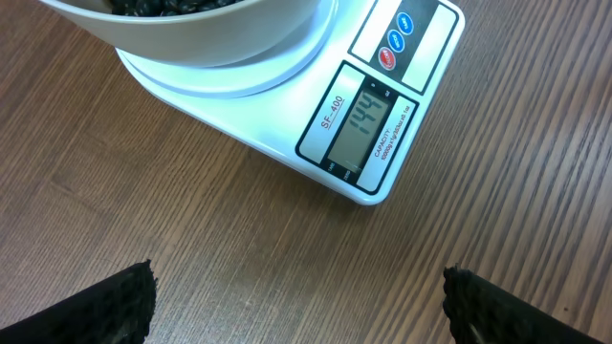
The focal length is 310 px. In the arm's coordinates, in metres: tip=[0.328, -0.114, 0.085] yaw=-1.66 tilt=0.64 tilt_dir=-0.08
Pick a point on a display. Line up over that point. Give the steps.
Display: at (354, 141)
Spot straight below the gripper: (305, 256)
Gap right in the image ≈ 0.028 m
Gap up in the image ≈ 0.068 m
Image right, in the arm's axes = (cos(yaw), sin(yaw)) = (cos(-1.66), sin(-1.66)) = (-0.089, -0.996)
Image up, in the arm's axes = (-sin(yaw), cos(yaw)) = (0.996, -0.089)
Move = gap right × image right + gap up × image up = 0.028 × (-0.089, -0.996) + 0.068 × (0.996, -0.089) = (0.065, -0.034) m
Goal = tip + move = (0.328, -0.114) + (0.065, -0.034) = (0.393, -0.148) m
Distance to move = √(0.065² + (-0.034)²) = 0.073 m
Lined up to begin with (within 0.02 m)? 0.073 ≥ 0.02, so no
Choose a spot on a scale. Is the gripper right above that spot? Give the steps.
Scale: at (321, 101)
Spot straight below the gripper: (305, 256)
Gap right in the image ≈ 0.009 m
Gap up in the image ≈ 0.091 m
Image right, in the arm's axes = (cos(yaw), sin(yaw)) = (cos(-1.66), sin(-1.66)) = (-0.089, -0.996)
Image up, in the arm's axes = (-sin(yaw), cos(yaw)) = (0.996, -0.089)
Move = gap right × image right + gap up × image up = 0.009 × (-0.089, -0.996) + 0.091 × (0.996, -0.089) = (0.090, -0.017) m
Goal = tip + move = (0.328, -0.114) + (0.090, -0.017) = (0.418, -0.131) m
Distance to move = √(0.090² + (-0.017)²) = 0.092 m
Lined up (within 0.02 m)? 0.092 ≥ 0.02, so no
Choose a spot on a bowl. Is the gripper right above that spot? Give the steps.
Bowl: at (211, 38)
Spot straight below the gripper: (305, 256)
Gap right in the image ≈ -0.036 m
Gap up in the image ≈ 0.087 m
Image right, in the arm's axes = (cos(yaw), sin(yaw)) = (cos(-1.66), sin(-1.66)) = (-0.089, -0.996)
Image up, in the arm's axes = (-sin(yaw), cos(yaw)) = (0.996, -0.089)
Move = gap right × image right + gap up × image up = -0.036 × (-0.089, -0.996) + 0.087 × (0.996, -0.089) = (0.090, 0.028) m
Goal = tip + move = (0.328, -0.114) + (0.090, 0.028) = (0.418, -0.086) m
Distance to move = √(0.090² + 0.028²) = 0.094 m
Lined up (within 0.02 m)? 0.094 ≥ 0.02, so no
